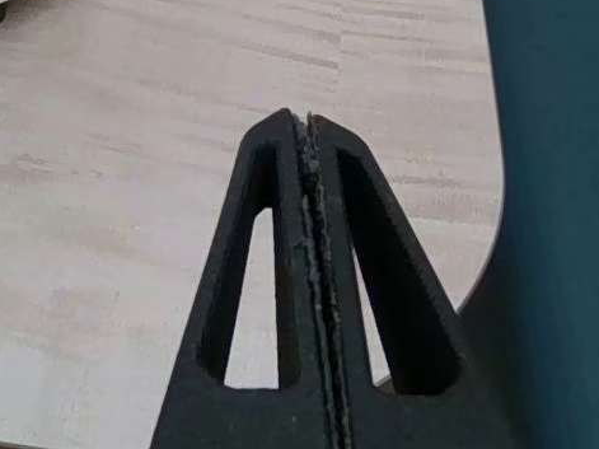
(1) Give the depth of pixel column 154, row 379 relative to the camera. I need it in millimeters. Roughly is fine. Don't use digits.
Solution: Two hundred fifty-eight millimetres.
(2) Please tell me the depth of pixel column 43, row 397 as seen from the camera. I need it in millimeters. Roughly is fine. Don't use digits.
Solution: Two hundred forty-eight millimetres.
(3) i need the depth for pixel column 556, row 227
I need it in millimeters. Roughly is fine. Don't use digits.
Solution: Seven hundred twenty millimetres.
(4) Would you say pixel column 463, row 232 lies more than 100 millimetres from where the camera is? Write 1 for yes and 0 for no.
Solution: 1
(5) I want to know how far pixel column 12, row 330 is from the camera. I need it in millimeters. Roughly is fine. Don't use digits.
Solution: Two hundred sixty millimetres.
